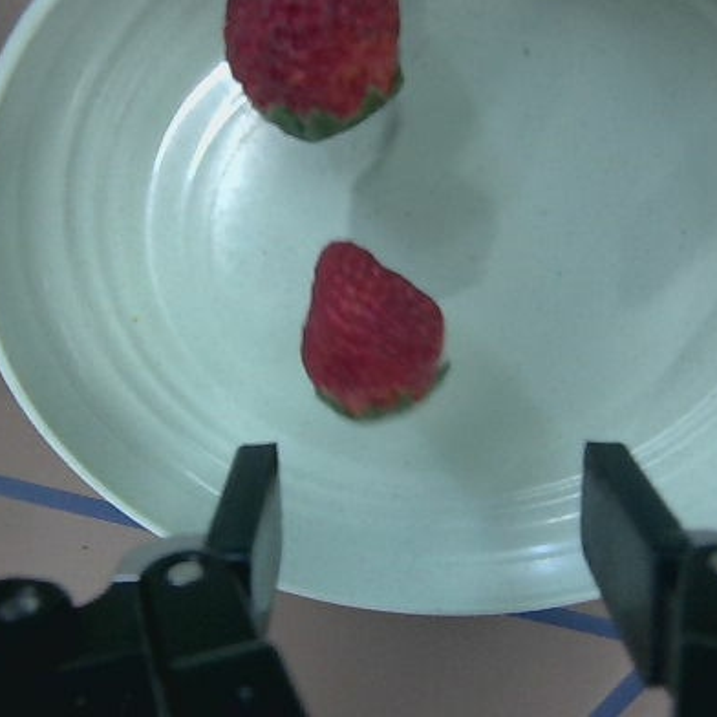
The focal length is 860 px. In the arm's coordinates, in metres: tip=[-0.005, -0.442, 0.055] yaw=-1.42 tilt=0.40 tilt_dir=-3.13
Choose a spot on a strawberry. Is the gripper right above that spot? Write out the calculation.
Strawberry: at (310, 35)
Where the gripper would land: (434, 376)
Offset right in the picture ≈ -0.022 m
Offset up in the picture ≈ 0.076 m
Picture right, in the arm's axes = (cos(yaw), sin(yaw)) = (cos(-1.42), sin(-1.42)) = (0.150, -0.989)
Picture up, in the arm's axes = (-sin(yaw), cos(yaw)) = (0.989, 0.150)
Move = offset right × picture right + offset up × picture up = -0.022 × (0.150, -0.989) + 0.076 × (0.989, 0.150) = (0.072, 0.033) m
Goal = tip + move = (-0.005, -0.442) + (0.072, 0.033) = (0.067, -0.409) m
Length of the move = √(0.072² + 0.033²) = 0.079 m
Lined up (within 0.02 m)? 0.079 ≥ 0.02, so no
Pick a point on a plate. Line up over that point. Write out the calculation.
Plate: at (652, 160)
Where the gripper would land: (434, 376)
Offset right in the picture ≈ 0.043 m
Offset up in the picture ≈ 0.042 m
Picture right, in the arm's axes = (cos(yaw), sin(yaw)) = (cos(-1.42), sin(-1.42)) = (0.150, -0.989)
Picture up, in the arm's axes = (-sin(yaw), cos(yaw)) = (0.989, 0.150)
Move = offset right × picture right + offset up × picture up = 0.043 × (0.150, -0.989) + 0.042 × (0.989, 0.150) = (0.048, -0.036) m
Goal = tip + move = (-0.005, -0.442) + (0.048, -0.036) = (0.043, -0.478) m
Length of the move = √(0.048² + (-0.036)²) = 0.060 m
Lined up before moving (within 0.02 m)? 0.060 ≥ 0.02, so no
